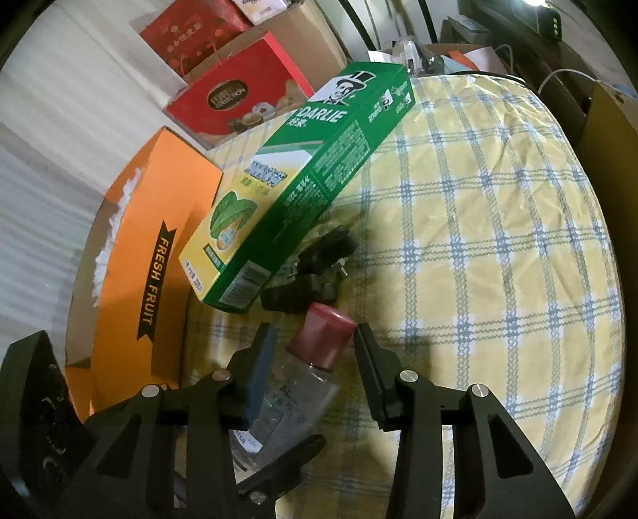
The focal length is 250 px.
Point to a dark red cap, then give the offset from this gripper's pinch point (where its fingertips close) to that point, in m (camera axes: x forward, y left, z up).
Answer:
(325, 339), offset (-0.015, -0.005, 0.000)

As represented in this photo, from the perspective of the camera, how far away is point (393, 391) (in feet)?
0.233

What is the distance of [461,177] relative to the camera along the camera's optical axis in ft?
0.439

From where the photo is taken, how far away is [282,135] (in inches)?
6.46

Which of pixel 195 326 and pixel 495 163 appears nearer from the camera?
pixel 495 163

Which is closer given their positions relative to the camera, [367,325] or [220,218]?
[367,325]

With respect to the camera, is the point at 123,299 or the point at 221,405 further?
the point at 123,299

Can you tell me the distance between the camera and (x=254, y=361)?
0.281 ft

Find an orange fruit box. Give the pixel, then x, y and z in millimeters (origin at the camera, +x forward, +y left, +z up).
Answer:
(160, 248), at (178, 129, 14)

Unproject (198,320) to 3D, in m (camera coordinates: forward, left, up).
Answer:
(0.201, 0.103, -0.051)

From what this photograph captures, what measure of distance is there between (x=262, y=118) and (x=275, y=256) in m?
0.536

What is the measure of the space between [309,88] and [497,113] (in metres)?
0.526

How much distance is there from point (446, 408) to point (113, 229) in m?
0.346

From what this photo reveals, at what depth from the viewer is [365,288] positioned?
0.142 metres

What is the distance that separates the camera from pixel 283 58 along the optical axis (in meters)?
0.397

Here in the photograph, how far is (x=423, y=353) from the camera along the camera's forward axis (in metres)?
0.114

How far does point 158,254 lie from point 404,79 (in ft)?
0.819

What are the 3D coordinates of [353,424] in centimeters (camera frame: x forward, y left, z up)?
(11.5, -2.3, -9.0)

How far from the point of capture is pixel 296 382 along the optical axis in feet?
0.359
